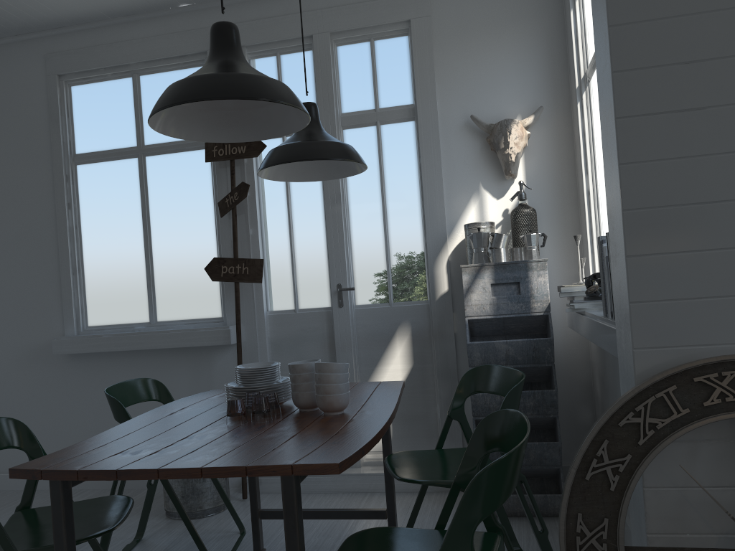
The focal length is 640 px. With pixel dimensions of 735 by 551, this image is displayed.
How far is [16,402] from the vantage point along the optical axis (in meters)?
5.20

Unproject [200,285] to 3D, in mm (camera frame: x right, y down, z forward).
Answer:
(-1293, -14, 4931)

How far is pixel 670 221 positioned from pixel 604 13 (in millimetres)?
713

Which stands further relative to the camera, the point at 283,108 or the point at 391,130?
the point at 391,130

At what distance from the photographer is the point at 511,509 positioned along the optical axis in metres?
3.76

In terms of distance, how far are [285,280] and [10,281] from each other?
2.33 m

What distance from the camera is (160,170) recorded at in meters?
4.99

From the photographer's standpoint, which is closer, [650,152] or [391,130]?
[650,152]

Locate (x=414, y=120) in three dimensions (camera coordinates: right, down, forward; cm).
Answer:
(34, -120, 459)

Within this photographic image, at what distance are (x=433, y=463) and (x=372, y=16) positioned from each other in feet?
10.5

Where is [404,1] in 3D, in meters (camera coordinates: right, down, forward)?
(0.26, -2.03, 4.51)

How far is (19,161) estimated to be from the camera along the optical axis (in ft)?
17.0

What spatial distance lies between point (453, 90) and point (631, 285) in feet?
9.22

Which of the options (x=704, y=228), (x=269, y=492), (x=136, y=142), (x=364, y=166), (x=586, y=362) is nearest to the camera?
(x=704, y=228)

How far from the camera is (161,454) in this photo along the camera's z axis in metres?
2.09

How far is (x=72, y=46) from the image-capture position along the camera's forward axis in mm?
5062

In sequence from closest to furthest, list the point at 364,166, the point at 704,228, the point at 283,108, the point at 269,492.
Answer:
the point at 704,228 → the point at 283,108 → the point at 364,166 → the point at 269,492

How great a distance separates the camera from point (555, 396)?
3668mm

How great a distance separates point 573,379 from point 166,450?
9.88 feet

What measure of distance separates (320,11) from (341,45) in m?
0.28

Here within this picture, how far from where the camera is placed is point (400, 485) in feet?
14.4

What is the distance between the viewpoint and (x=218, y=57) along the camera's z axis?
8.28 ft

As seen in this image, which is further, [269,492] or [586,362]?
[269,492]
